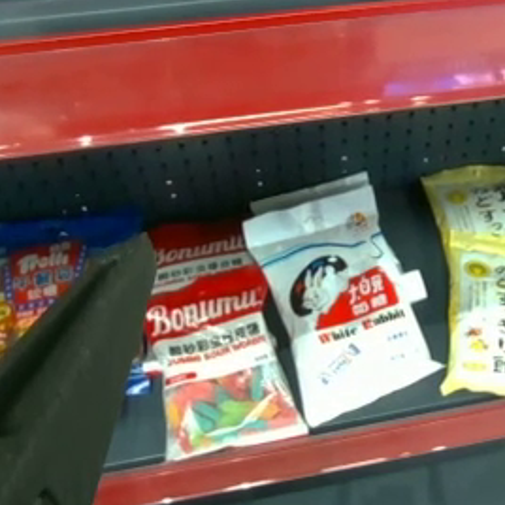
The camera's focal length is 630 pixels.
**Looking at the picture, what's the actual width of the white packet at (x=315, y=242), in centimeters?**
Maybe 11.9cm.

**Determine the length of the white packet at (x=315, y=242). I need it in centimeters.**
That's around 20.5cm.

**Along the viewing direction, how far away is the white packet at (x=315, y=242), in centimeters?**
Depth: 62.7cm.

